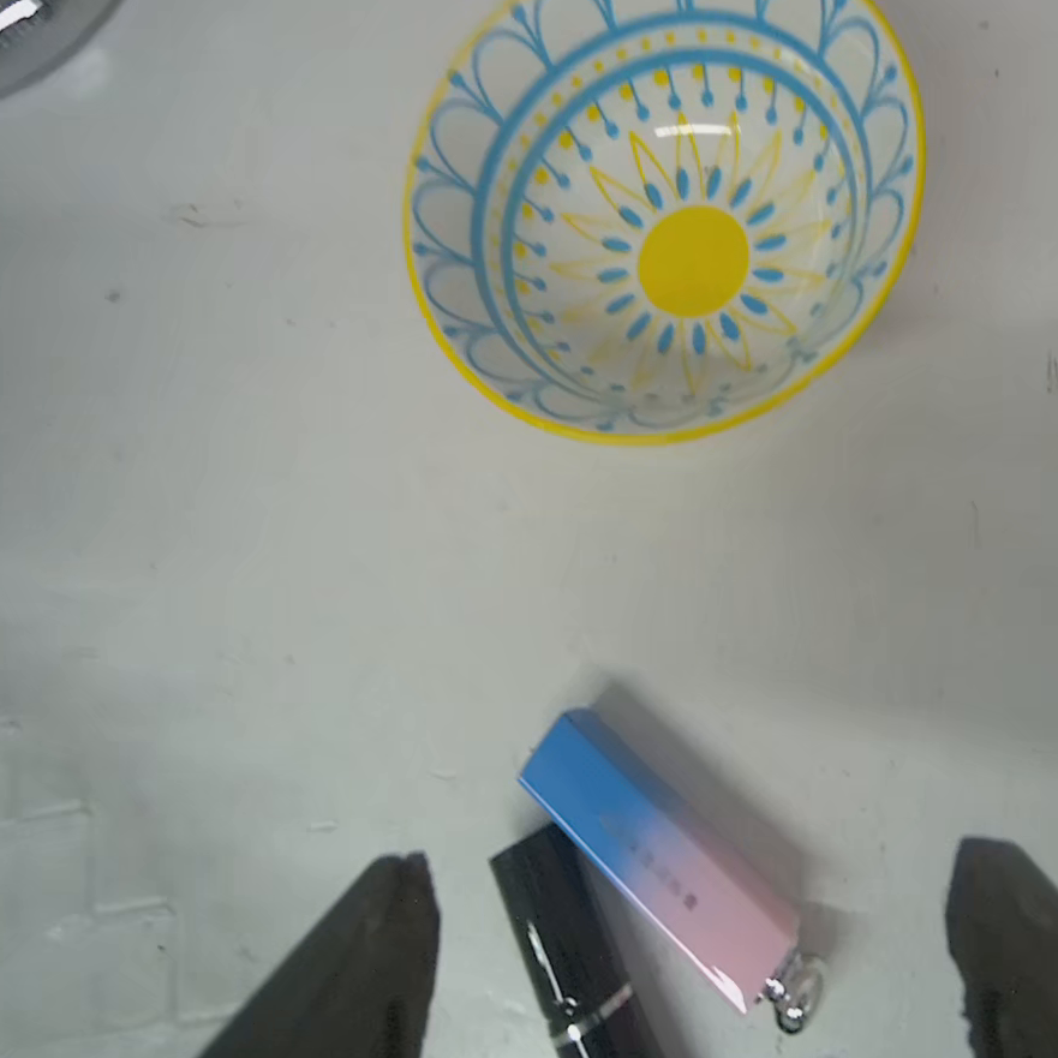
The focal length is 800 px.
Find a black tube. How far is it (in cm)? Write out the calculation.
Location: (556, 962)
Edge pixels: (538, 998), (622, 962)
Size in pixels = √((622 − 538)² + (998 − 962)²) = 91 px
Physical size ≈ 2.0 cm
Depth = focal length × physical size / size in pixels = 800 × 2.0 / 91 = 17.6 cm
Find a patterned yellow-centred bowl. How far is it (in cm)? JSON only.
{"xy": [670, 181], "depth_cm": 22.2}
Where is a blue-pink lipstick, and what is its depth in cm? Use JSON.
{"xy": [657, 861], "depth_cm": 18.4}
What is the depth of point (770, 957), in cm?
17.8
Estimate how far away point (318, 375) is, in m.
0.251
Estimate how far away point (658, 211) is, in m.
0.224
